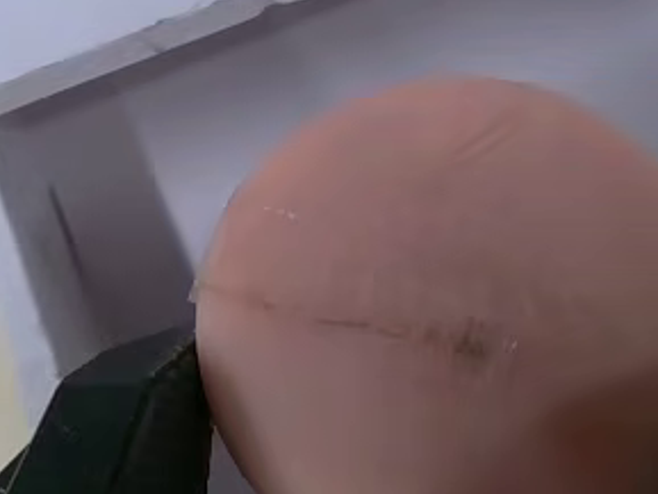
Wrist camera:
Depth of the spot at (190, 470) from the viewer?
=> 3.6 in from the camera.
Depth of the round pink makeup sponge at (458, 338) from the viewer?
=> 3.6 in from the camera.
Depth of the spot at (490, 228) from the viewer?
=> 3.7 in from the camera.
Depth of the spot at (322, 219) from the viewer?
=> 3.8 in from the camera.
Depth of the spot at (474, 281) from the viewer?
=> 3.7 in from the camera.
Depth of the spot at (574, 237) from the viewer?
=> 3.7 in from the camera.
